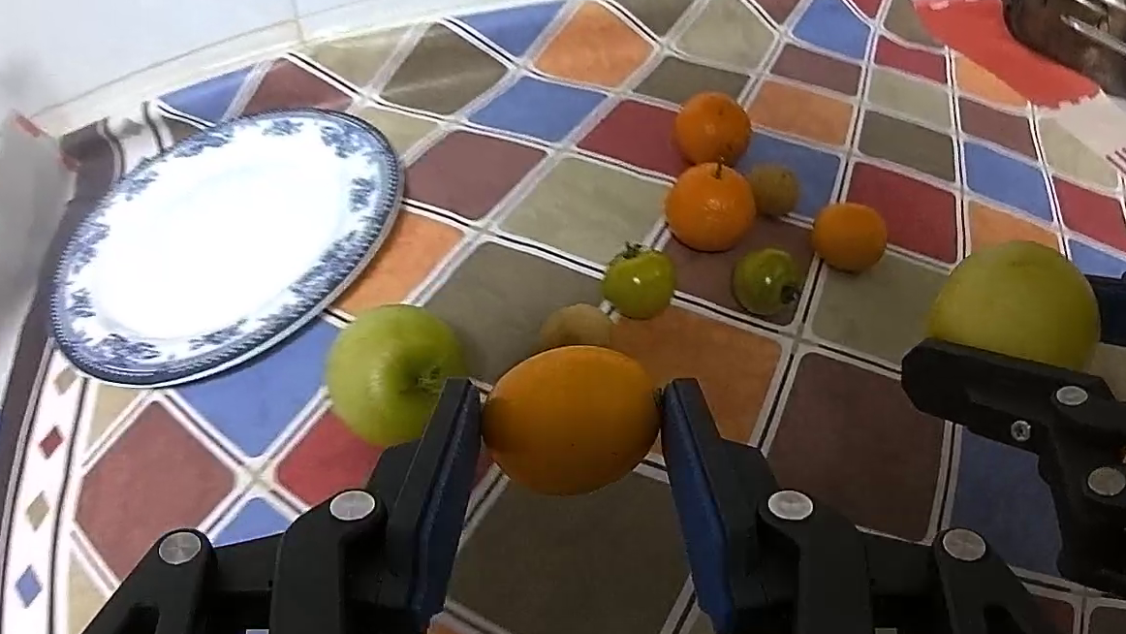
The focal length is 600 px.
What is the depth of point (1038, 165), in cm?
32.9
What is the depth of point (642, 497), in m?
0.186
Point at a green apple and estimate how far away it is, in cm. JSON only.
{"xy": [395, 356], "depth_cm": 18.0}
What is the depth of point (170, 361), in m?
0.212
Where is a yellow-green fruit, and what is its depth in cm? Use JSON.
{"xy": [574, 326], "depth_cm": 21.3}
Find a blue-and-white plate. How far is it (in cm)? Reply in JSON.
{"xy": [234, 234], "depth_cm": 28.7}
